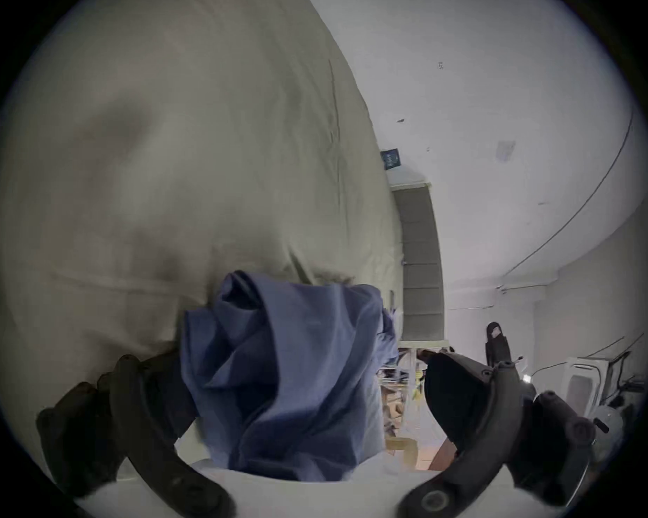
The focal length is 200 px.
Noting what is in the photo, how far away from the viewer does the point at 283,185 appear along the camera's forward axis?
0.15 meters

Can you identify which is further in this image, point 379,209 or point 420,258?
point 420,258

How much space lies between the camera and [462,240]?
223.5 cm

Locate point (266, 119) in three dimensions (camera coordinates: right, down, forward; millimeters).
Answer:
(-44, -110, 127)

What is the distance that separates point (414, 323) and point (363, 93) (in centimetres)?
133.4

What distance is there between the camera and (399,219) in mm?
1330

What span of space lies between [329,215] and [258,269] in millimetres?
145

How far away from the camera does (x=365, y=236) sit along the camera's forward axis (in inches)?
16.38

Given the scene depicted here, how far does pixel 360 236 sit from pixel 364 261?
0.06 meters

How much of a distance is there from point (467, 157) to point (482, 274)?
11.099ft

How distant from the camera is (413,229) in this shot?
1.27 metres

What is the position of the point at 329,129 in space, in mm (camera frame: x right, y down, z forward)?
(9, -193, 255)

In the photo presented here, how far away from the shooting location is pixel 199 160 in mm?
80

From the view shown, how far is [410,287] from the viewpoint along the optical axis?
3.770ft

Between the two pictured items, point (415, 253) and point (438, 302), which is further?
point (415, 253)

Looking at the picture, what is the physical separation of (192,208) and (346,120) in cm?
41.0

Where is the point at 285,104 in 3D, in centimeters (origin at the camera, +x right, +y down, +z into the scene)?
(-3.6, -14.7, 14.9)

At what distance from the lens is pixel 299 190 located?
0.570 ft

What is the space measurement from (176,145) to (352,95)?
0.64 meters

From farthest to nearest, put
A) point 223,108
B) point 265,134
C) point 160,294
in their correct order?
point 265,134 > point 223,108 > point 160,294

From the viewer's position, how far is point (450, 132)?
927 mm

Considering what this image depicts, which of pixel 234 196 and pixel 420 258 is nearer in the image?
pixel 234 196

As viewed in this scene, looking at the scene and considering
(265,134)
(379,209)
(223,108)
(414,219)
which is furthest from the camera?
(414,219)
